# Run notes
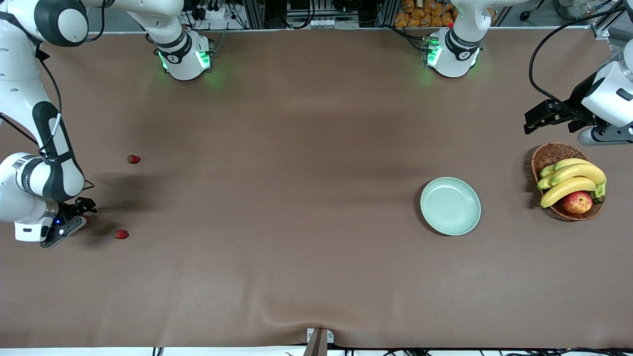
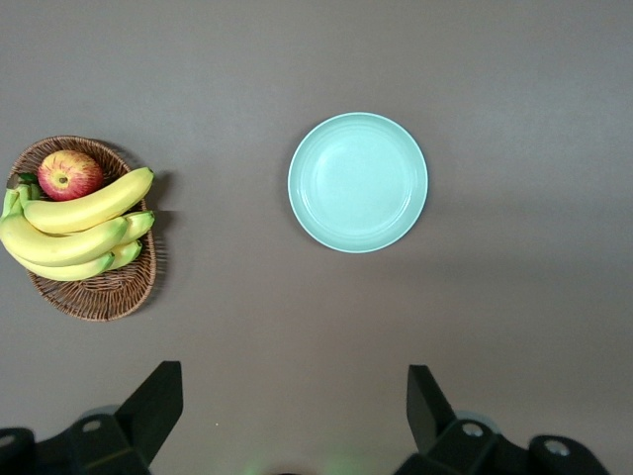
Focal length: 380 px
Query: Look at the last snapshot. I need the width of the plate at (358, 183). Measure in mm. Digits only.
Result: 200
